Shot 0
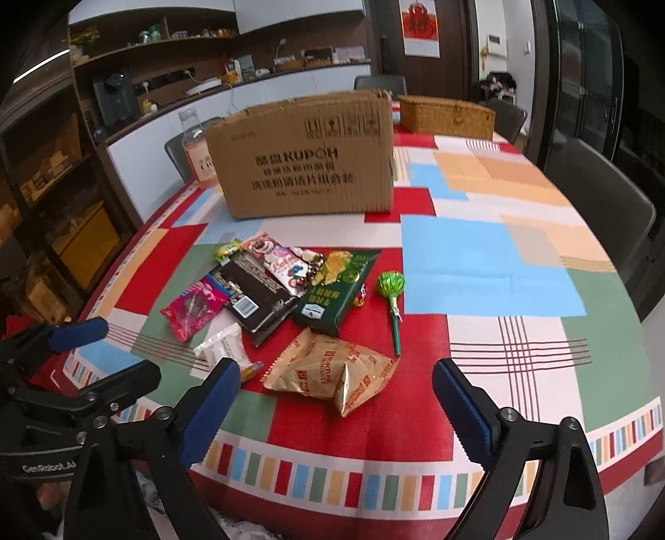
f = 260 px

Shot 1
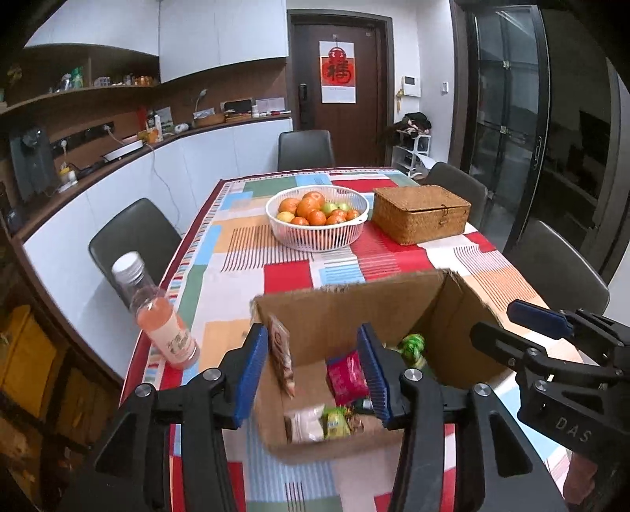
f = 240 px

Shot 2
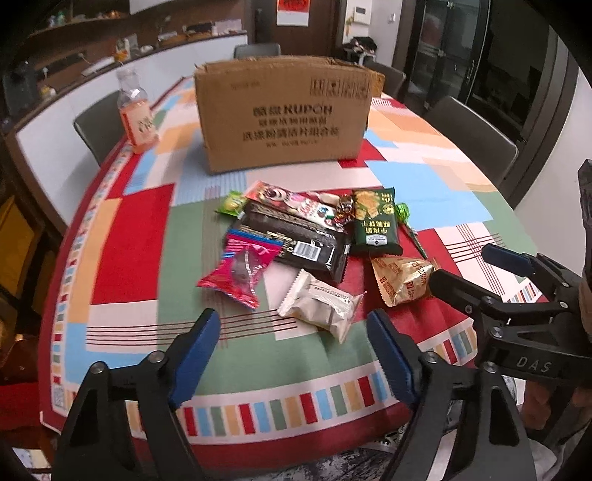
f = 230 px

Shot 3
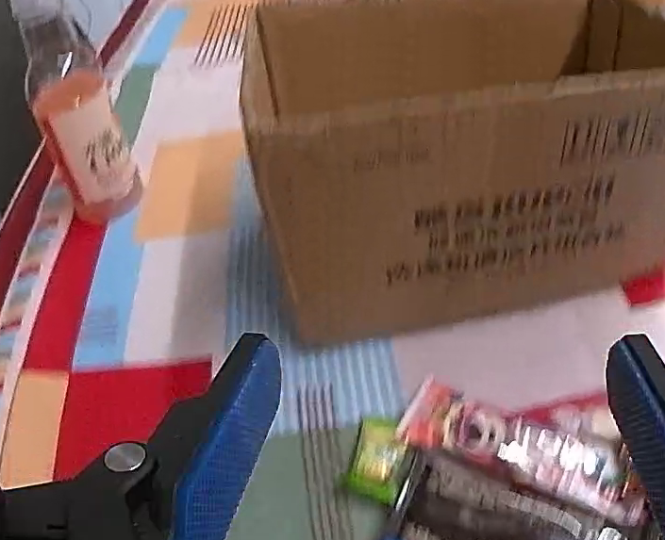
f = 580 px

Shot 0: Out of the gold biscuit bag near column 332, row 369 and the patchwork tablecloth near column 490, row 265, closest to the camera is the gold biscuit bag.
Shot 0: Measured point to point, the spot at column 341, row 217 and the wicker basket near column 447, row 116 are nineteen inches apart.
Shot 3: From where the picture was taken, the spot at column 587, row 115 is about nine inches away.
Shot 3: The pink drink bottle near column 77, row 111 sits fifteen inches from the camera.
